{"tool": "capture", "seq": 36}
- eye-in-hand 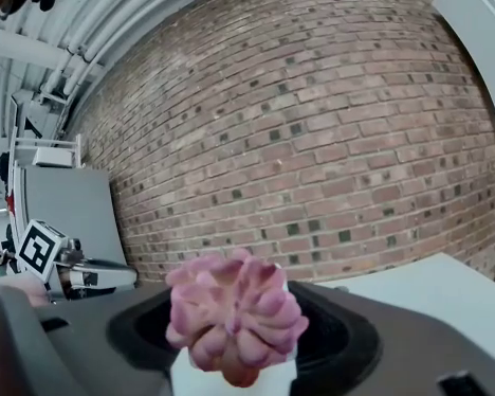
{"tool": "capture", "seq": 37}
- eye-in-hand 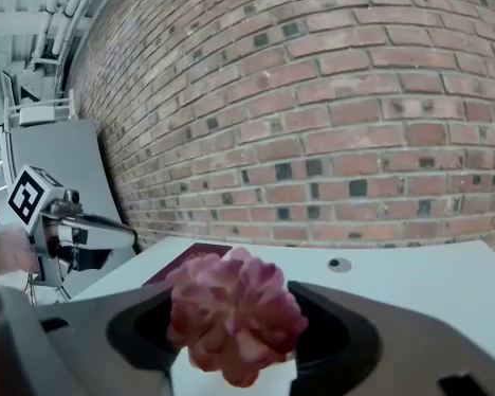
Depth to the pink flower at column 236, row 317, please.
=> Estimated at 0.07 meters.
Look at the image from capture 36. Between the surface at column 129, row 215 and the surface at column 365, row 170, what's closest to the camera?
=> The surface at column 365, row 170 is closest.
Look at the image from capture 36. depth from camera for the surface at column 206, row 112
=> 0.65 meters from the camera.
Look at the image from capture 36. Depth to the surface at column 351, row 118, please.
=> Estimated at 0.48 meters.
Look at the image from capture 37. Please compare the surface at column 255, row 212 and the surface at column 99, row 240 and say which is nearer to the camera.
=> Going with the surface at column 99, row 240.
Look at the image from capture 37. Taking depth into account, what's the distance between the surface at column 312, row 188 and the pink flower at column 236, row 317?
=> Just about 0.37 meters.
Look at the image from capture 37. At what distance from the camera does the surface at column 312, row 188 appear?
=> About 0.39 meters.
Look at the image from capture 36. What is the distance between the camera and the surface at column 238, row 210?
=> About 0.63 meters.
